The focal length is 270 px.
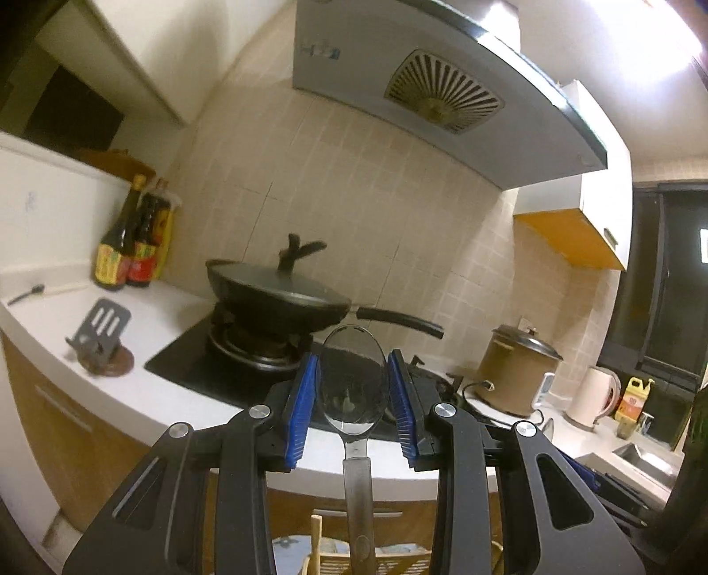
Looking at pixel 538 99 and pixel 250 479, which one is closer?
pixel 250 479

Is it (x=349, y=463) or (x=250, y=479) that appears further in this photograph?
(x=349, y=463)

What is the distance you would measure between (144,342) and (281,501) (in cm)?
32.7

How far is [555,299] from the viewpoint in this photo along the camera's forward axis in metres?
1.067

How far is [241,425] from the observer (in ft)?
0.234

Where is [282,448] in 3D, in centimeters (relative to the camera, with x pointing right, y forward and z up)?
(-2.1, 6.8, -4.5)

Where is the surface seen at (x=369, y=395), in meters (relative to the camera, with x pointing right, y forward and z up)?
(0.007, 0.121, -0.048)

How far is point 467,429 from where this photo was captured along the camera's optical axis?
70 millimetres

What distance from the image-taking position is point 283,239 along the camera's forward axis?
2.598 feet

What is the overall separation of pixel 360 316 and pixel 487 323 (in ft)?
2.302

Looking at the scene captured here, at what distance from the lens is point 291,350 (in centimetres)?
56.3

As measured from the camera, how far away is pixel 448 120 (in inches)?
25.24

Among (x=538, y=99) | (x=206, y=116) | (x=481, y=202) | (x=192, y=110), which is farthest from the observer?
(x=481, y=202)

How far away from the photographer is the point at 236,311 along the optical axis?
46.6cm

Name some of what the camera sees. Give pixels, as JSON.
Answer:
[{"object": "chopstick", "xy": [317, 538]}, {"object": "clear-bowled spoon", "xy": [352, 381]}]

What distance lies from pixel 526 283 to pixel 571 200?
0.444m

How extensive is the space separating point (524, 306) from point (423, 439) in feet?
3.923

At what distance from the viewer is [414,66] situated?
51.5 cm
